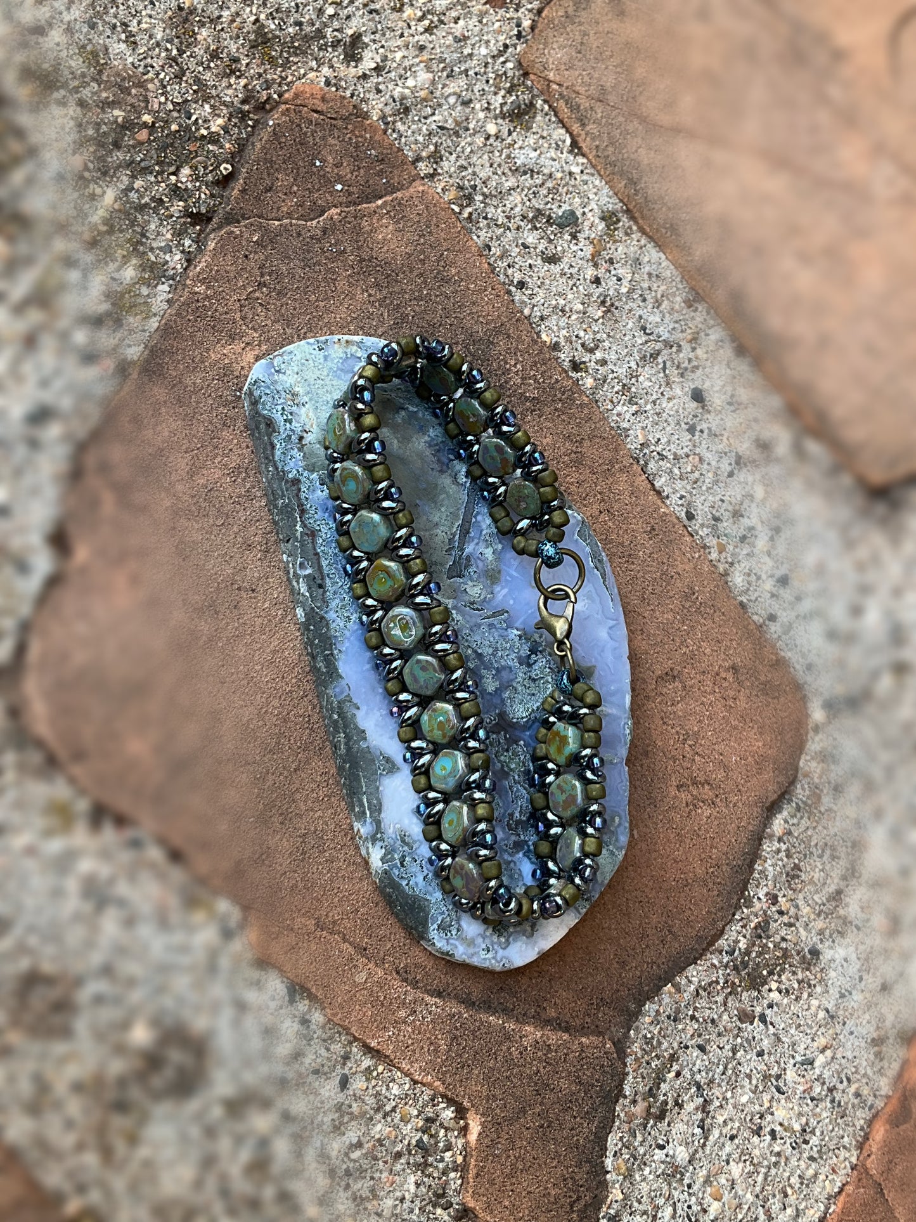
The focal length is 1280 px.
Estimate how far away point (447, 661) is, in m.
0.193
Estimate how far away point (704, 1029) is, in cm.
20.2
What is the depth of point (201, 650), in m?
0.184
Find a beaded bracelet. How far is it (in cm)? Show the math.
Pixel: (437, 649)
Endpoints: (399, 341), (535, 918)
Size in pixels = √((535 − 399)² + (918 − 341)²) = 593 px
Actual size ≈ 9.0 cm
Distance = focal length × actual size ÷ size in pixels = 1280 × 9.0 ÷ 593 = 19.4 cm
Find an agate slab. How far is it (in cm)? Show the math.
Pixel: (479, 624)
Endpoints: (317, 341), (542, 952)
Size in pixels = √((542 − 317)² + (952 − 341)²) = 651 px
Actual size ≈ 10.0 cm
Distance = focal length × actual size ÷ size in pixels = 1280 × 10.0 ÷ 651 = 19.7 cm
